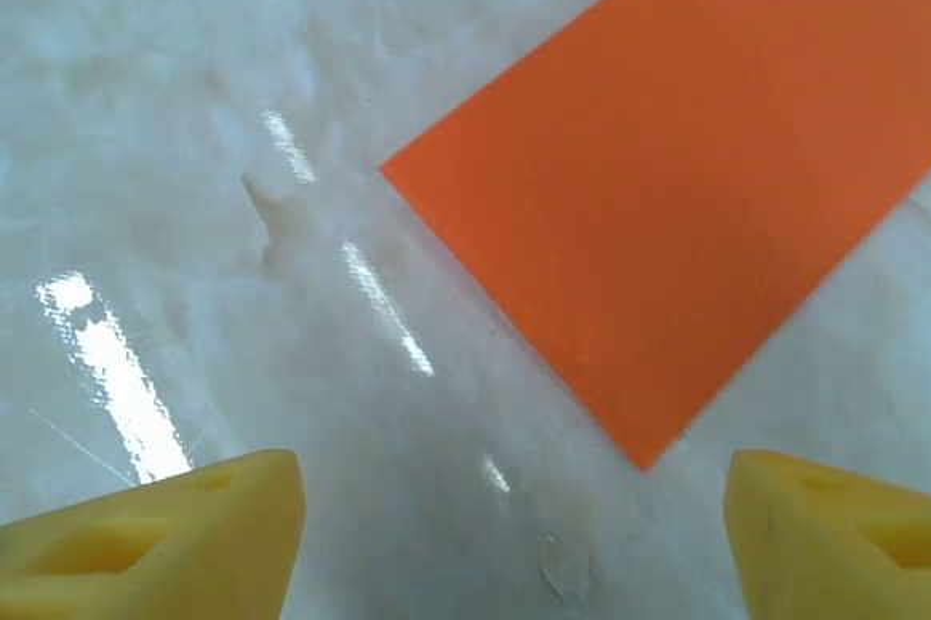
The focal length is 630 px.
**Question:** Looking at this wrist-camera photo, should the end effector go up or down to be pointed right at the orange sheet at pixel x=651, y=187?
**Answer:** up

**Question:** What lateral offset separates the orange sheet from the gripper's fingertips? Use millimetres.
**Answer:** right by 38 mm

**Question:** Compute the depth of the orange sheet in camera coordinates. Use millimetres.
**Answer:** 173 mm

